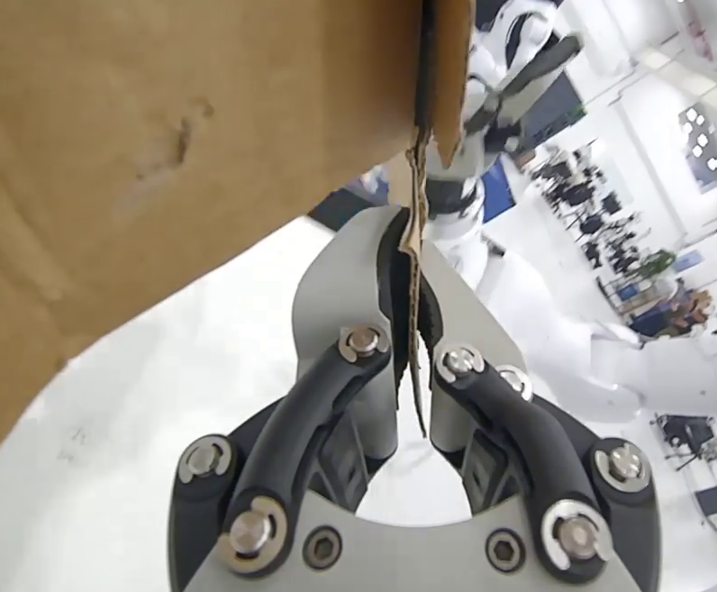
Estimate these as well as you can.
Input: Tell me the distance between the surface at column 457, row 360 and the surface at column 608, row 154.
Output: Roughly 296.9 in.
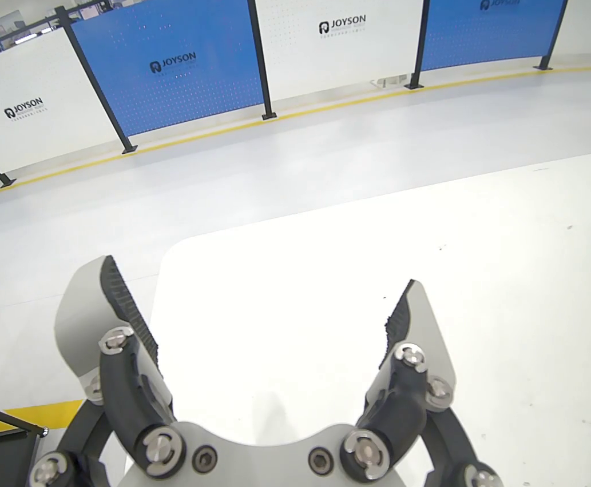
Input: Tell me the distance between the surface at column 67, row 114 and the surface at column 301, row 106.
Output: Roughly 78.0 in.
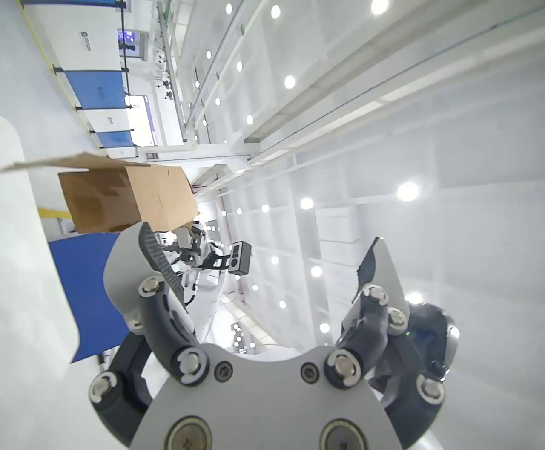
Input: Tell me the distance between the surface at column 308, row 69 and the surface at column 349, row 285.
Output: Roughly 202.3 in.
